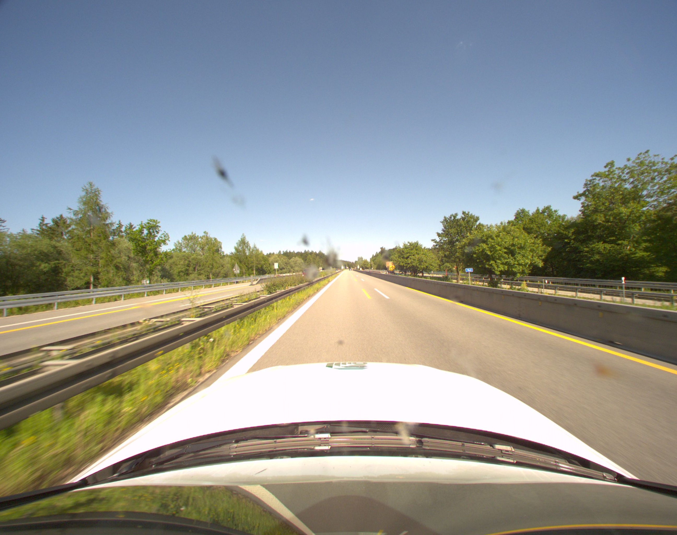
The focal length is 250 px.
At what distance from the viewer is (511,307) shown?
762cm

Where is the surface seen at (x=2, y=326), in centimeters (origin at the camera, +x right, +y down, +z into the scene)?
(-1242, 219, 922)

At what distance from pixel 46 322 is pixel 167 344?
36.8 ft

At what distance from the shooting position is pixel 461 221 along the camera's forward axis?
27.8m

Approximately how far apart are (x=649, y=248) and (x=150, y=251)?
174 ft

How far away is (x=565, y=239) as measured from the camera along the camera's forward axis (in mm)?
32693

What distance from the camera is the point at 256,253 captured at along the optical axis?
5808 cm

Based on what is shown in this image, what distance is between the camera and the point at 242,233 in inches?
2347

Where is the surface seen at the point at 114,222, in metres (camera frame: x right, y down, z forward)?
(-19.97, -3.77, 22.07)

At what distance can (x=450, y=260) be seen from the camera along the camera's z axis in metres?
28.8

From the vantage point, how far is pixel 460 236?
27.0 meters

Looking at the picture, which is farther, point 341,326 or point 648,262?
point 648,262

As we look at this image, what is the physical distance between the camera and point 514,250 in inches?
722

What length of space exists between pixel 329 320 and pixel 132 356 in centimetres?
498

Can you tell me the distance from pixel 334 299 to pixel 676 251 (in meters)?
32.6

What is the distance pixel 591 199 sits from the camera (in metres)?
30.0

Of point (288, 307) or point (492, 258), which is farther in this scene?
point (492, 258)

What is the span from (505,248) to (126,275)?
5289 cm

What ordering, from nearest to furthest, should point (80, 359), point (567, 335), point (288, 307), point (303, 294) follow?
point (80, 359) → point (567, 335) → point (288, 307) → point (303, 294)

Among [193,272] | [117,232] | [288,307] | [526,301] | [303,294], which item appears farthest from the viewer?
[193,272]

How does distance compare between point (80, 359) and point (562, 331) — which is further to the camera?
point (562, 331)

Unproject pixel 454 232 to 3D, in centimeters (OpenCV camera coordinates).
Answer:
(1181, -351, 2692)

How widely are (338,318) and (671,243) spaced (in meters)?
34.1
